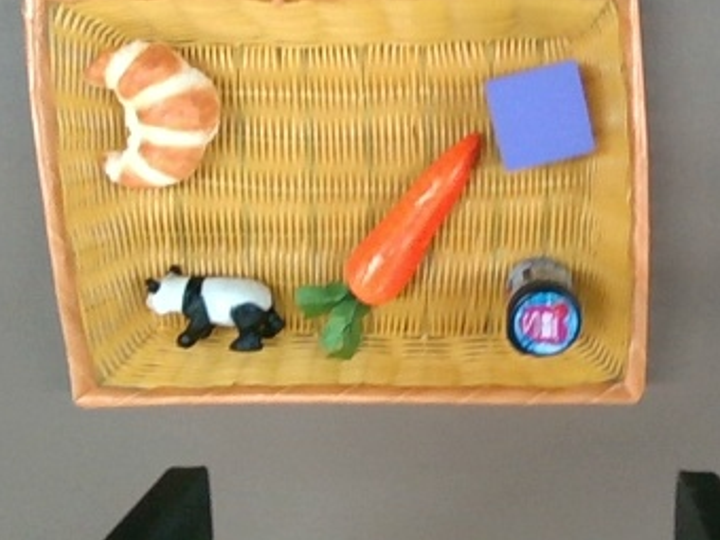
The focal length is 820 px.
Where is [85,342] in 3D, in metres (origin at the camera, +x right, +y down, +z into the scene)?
(-0.185, 0.048, 0.604)

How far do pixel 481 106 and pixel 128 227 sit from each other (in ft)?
0.885

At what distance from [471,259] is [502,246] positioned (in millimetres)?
25

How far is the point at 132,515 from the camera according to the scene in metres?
0.140

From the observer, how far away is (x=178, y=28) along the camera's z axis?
1.897ft

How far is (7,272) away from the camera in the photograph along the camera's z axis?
26.12 inches

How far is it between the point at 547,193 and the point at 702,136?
0.396 ft

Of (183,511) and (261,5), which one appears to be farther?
(261,5)

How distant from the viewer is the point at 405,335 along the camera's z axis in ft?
2.033

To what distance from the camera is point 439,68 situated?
574mm

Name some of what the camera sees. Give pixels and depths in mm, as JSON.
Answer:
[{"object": "tray", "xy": [642, 204], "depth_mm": 511}]

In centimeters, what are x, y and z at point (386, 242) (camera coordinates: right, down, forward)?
(1.9, -1.9, 57.0)

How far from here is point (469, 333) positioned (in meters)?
0.611

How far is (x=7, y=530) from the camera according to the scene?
713 mm

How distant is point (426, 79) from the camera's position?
22.75 inches

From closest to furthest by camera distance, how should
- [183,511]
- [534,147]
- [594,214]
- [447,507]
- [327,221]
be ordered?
[183,511]
[534,147]
[594,214]
[327,221]
[447,507]

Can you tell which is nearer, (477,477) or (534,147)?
(534,147)
